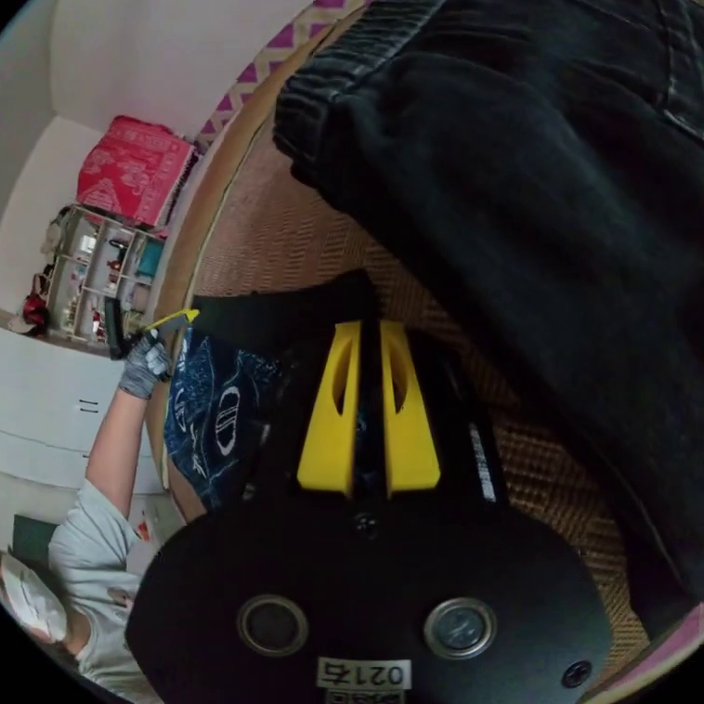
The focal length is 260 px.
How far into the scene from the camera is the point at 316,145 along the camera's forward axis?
92 millimetres

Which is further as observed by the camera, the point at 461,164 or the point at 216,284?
the point at 216,284

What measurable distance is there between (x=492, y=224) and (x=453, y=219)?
0.010 m

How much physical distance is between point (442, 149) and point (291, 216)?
294 millimetres

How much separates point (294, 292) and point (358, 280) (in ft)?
0.283

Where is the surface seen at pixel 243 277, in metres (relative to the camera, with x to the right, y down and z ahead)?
(-0.165, -0.109, 0.366)

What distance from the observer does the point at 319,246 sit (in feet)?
0.810

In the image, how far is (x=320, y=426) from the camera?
0.075m

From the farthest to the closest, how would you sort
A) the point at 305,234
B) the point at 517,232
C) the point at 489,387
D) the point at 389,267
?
1. the point at 305,234
2. the point at 389,267
3. the point at 489,387
4. the point at 517,232

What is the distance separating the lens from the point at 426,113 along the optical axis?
54 mm

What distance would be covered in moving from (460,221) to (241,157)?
33.06 inches

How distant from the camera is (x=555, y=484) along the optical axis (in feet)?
0.302

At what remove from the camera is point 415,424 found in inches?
2.91

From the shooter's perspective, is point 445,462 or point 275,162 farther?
point 275,162

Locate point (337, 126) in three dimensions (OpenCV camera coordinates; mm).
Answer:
(-8, -88, 79)

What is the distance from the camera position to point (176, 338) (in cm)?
63.4

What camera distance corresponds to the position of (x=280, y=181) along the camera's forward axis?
0.359m

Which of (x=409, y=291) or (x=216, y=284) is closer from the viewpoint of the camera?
(x=409, y=291)

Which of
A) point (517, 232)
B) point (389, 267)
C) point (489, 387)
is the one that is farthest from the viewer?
point (389, 267)

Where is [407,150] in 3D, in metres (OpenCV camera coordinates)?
(0.015, -0.057, 0.059)

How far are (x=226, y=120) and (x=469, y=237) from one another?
2.389m

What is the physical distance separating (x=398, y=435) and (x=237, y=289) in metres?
0.376

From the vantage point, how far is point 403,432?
7.3 cm
